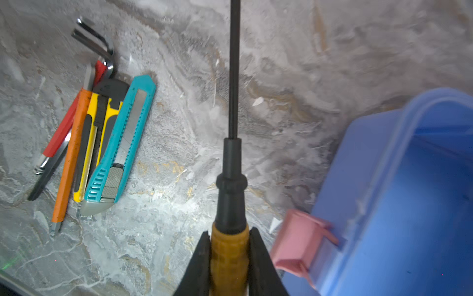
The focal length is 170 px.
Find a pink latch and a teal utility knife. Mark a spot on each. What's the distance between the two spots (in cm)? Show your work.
Pink latch: at (304, 229), depth ≈ 13.1 cm
Teal utility knife: at (107, 181), depth ≈ 18.5 cm
Difference in the image plane ≈ 19.7 cm
Depth difference = 18.5 - 13.1 = 5.4 cm
Distance = sqrt(difference in the image plane^2 + depth difference^2) = sqrt(19.7^2 + 5.4^2) = 20.4 cm
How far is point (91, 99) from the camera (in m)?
0.186
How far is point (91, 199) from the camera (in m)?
0.183
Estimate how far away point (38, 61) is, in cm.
20.8
